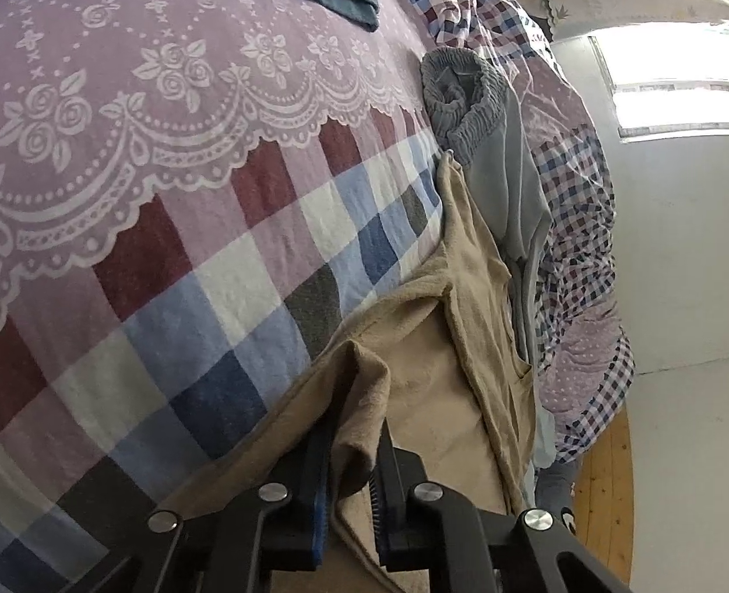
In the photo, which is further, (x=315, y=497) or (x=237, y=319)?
(x=237, y=319)

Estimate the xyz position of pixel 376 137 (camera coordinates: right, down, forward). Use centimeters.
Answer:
(0.7, -8.0, 16.8)

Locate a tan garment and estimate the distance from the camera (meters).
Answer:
(443,346), 0.197 meters

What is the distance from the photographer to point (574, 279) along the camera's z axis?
3.024 ft

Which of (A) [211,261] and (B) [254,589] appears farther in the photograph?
(A) [211,261]

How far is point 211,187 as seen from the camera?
0.299ft

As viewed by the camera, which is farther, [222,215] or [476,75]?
[476,75]

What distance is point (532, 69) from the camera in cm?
67.4

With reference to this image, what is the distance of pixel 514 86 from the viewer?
2.126 ft

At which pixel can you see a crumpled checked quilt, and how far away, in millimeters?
(577, 230), 863 millimeters

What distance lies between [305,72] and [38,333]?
131 mm

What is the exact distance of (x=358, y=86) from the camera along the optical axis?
158 mm

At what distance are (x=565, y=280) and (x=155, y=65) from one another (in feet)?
3.457

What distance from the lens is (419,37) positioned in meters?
0.464

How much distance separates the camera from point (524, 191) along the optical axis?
0.514 metres

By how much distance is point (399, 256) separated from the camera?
0.576 feet

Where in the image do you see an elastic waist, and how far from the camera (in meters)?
(487,105), 0.367 meters

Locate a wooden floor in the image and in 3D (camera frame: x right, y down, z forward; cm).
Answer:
[606,498], at (95.5, 73.6, 98.2)

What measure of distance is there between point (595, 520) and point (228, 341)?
1.464 m

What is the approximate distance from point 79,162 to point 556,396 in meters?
1.084

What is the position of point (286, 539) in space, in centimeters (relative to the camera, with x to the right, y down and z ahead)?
(-1.6, 5.1, 6.2)
